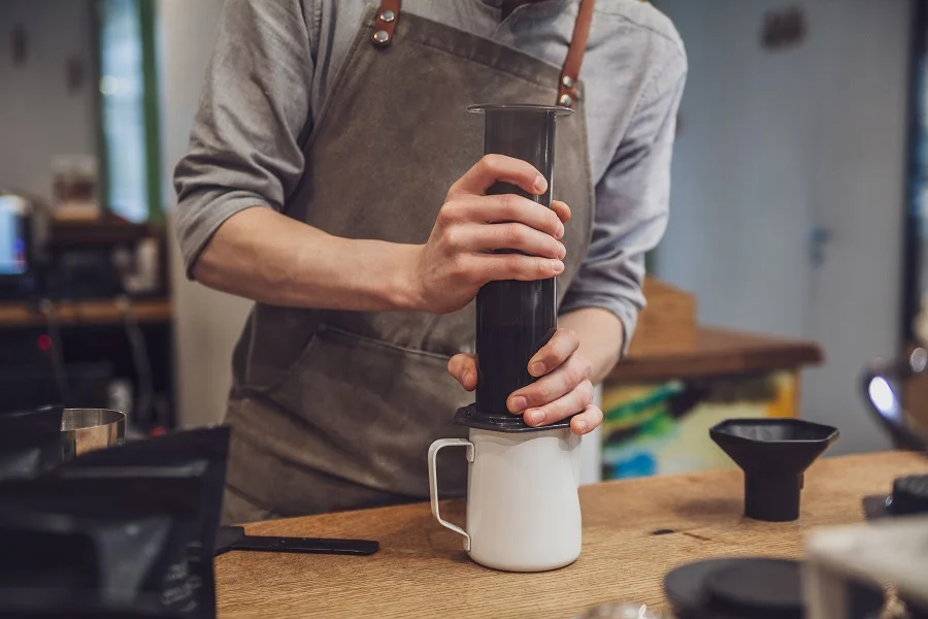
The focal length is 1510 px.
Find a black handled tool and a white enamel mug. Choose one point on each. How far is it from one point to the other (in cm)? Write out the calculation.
Black handled tool: pixel (288, 545), depth ~ 116.7 cm
White enamel mug: pixel (518, 498), depth ~ 110.7 cm
Gap in the image plane ~ 18.1 cm
Depth gap = 116.7 - 110.7 = 6.0 cm
Distance = sqrt(gap in the image plane**2 + depth gap**2) = sqrt(18.1**2 + 6.0**2) = 19.1 cm
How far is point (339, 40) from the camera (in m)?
1.330
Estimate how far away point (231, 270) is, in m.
1.280
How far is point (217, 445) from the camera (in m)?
0.967
